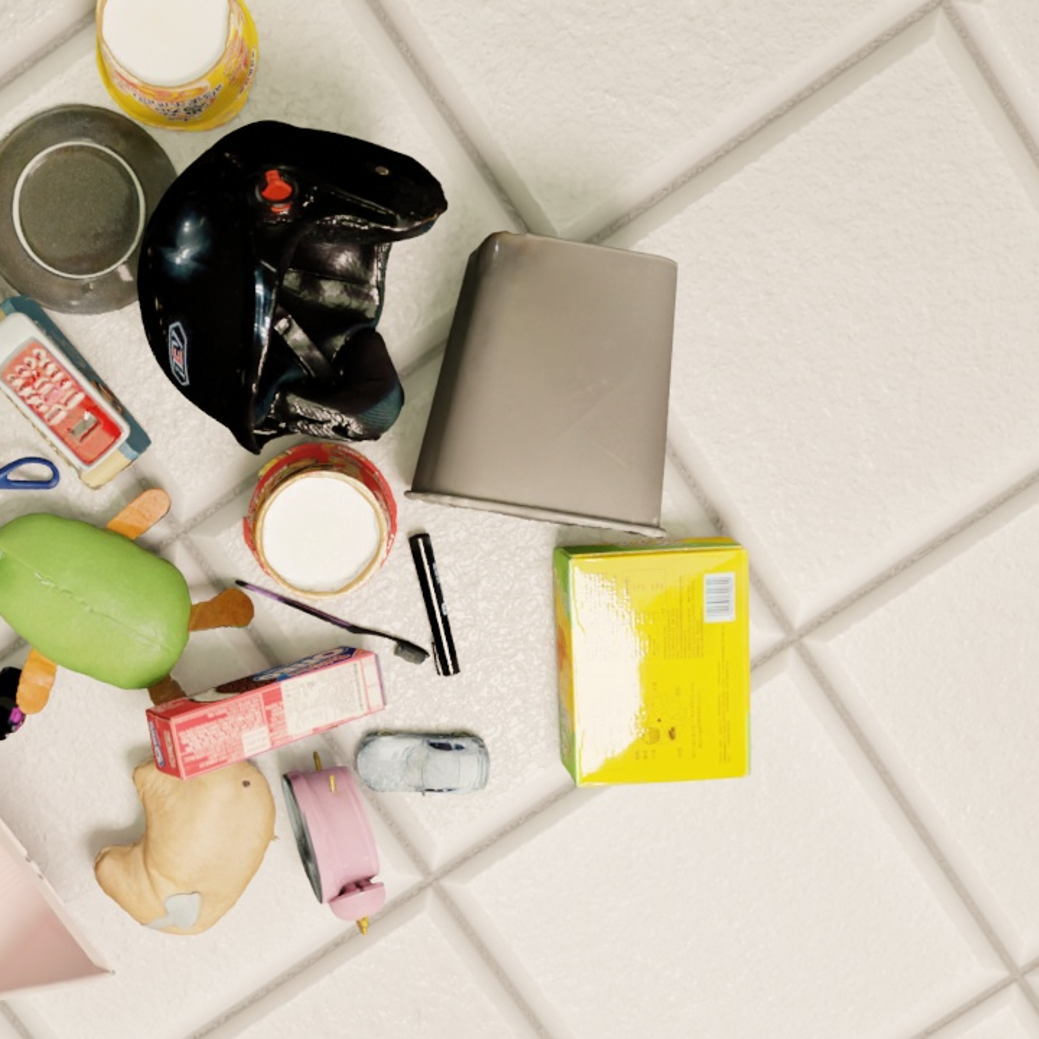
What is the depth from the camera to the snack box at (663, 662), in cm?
117.0
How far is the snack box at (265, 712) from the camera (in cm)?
113.1
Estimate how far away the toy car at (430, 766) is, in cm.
119.9
